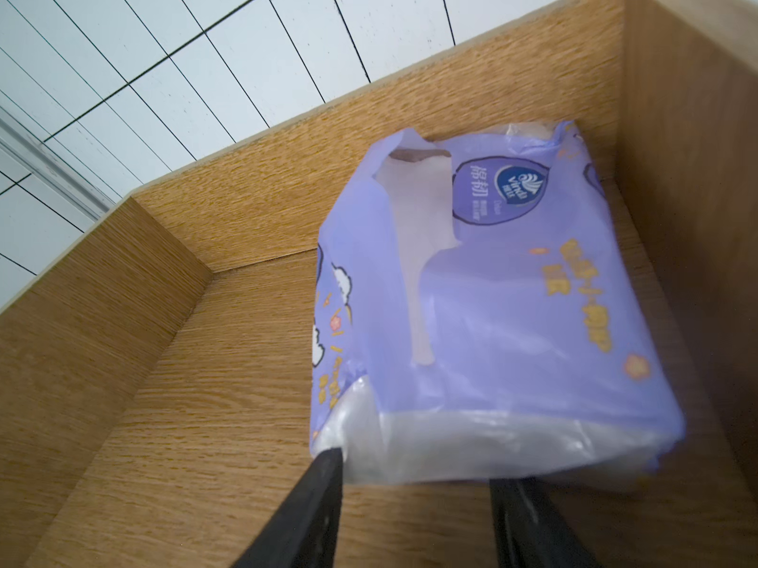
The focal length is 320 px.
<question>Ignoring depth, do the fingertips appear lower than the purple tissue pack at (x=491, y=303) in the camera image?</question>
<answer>yes</answer>
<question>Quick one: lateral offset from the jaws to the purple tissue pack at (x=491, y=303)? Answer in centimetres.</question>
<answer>right by 1.8</answer>
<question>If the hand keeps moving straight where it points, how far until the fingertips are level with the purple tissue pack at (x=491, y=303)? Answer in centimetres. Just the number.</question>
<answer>0.9</answer>
